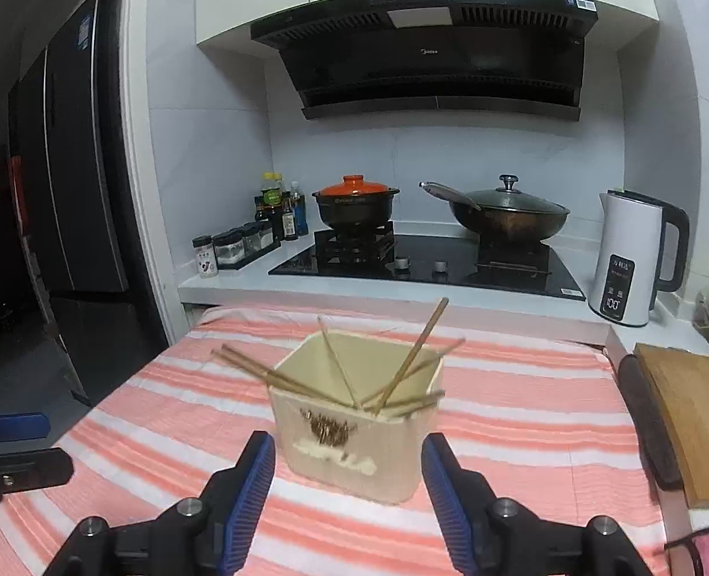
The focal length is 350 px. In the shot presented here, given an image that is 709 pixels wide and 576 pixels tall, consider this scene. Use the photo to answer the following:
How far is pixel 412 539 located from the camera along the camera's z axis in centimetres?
27.1

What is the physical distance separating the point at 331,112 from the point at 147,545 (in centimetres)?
123.2

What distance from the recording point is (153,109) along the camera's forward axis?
72.5 cm

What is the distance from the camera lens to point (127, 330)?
95.1 cm

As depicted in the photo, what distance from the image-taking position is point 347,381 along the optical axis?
43.1cm

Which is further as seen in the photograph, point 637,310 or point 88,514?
point 637,310

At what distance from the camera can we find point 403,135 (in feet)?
3.640

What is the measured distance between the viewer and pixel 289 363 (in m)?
0.377

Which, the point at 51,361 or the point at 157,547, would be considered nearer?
the point at 157,547

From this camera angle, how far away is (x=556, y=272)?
77.6cm

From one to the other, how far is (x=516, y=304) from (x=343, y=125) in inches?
34.61

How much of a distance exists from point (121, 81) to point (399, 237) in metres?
0.958

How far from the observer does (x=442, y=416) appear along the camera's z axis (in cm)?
43.2

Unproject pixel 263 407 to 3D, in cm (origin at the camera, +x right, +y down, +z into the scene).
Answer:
(-13.2, 17.1, 47.7)

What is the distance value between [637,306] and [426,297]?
16.69 inches

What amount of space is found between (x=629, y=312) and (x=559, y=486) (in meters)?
0.397

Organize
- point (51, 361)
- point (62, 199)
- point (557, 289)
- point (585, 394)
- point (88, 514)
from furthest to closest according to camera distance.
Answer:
1. point (51, 361)
2. point (62, 199)
3. point (557, 289)
4. point (585, 394)
5. point (88, 514)

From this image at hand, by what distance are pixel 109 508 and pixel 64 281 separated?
1.212m

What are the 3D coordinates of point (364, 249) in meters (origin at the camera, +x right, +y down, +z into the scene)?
(0.028, -0.104, 0.944)

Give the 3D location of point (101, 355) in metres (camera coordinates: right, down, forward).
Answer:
(-0.998, 0.226, 1.110)

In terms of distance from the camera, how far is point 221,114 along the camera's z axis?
979 millimetres

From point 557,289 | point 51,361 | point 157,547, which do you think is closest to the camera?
point 157,547

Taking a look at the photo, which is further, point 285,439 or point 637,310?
point 637,310
